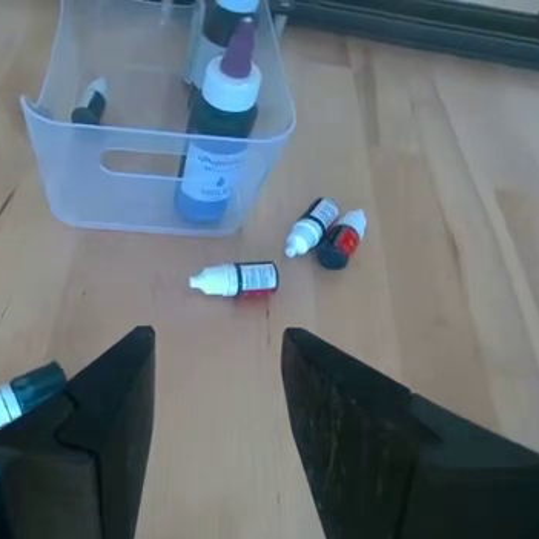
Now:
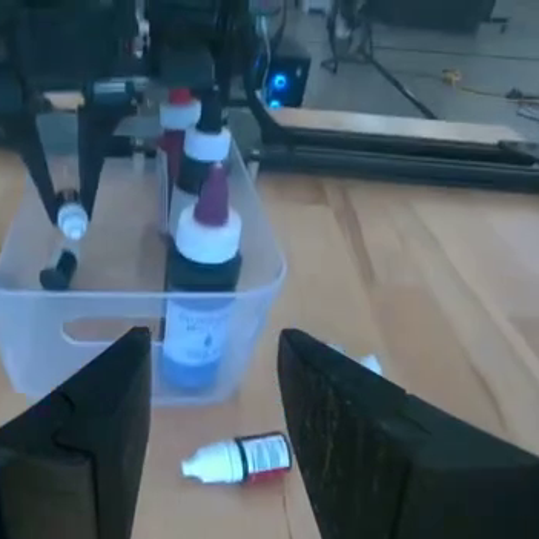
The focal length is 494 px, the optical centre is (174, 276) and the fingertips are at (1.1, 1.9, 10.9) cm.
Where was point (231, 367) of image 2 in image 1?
[237, 208]
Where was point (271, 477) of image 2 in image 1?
[260, 295]
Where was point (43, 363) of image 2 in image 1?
[80, 191]
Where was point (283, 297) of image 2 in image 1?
[290, 148]
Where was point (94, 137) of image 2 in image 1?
out of view
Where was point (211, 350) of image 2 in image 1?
[222, 190]
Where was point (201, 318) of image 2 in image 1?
[217, 161]
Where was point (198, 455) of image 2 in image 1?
[204, 273]
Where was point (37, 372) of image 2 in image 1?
[74, 197]
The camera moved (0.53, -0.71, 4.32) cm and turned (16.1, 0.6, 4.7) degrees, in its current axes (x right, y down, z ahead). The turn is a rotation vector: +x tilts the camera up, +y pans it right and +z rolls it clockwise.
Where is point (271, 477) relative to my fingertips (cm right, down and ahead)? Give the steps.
In image 1: (260, 295)
Lens distortion: small
Without the rotation = (260, 295) rotated by (-16.1, -0.6, -4.7) degrees = (266, 432)
Disparity in y = 432 - 477 = -45 px
Pixels from centre = 432 - 276 = 156 px
Depth = (focal length * move down - pixels from centre * move ahead) / disparity = (494 * (-0.71) - 156 * 4.32) / (-45) = (-350.74 - 673.92) / (-45) = -1024.66 / (-45) = 22.8 cm
Right of the camera = (x - centre x) * depth / focal length = (271 - 174) * 22.8 / 494 = 4.5 cm
Down from the camera = (y - centre y) * depth / focal length = (477 - 276) * 22.8 / 494 = 9.3 cm
Offset = (right, down, depth) - fingertips = (4.5, 9.3, 22.8) - (1.1, 1.9, 10.9) = (3.4, 7.4, 11.9) cm
Between the fingers? no
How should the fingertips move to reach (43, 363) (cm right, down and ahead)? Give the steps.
In image 1: (80, 191)
Lens distortion: small
Without the rotation = (80, 191) rotated by (-16.1, -0.6, -4.7) degrees = (74, 339)
Disparity in x = 74 - 43 = 31 px
Pixels from centre = 74 - 174 = -100 px
Depth = (focal length * move right - pixels from centre * move ahead) / disparity = (494 * 0.53 - (-100) * 4.32) / 31 = (261.82 - (-432)) / 31 = 693.82 / 31 = 22.4 cm
Right of the camera = (x - centre x) * depth / focal length = (43 - 174) * 22.4 / 494 = -5.9 cm
Down from the camera = (y - centre y) * depth / focal length = (363 - 276) * 22.4 / 494 = 3.9 cm
Offset = (right, down, depth) - fingertips = (-5.9, 3.9, 22.4) - (1.1, 1.9, 10.9) = (-7.0, 2.0, 11.5) cm
Between the fingers? no
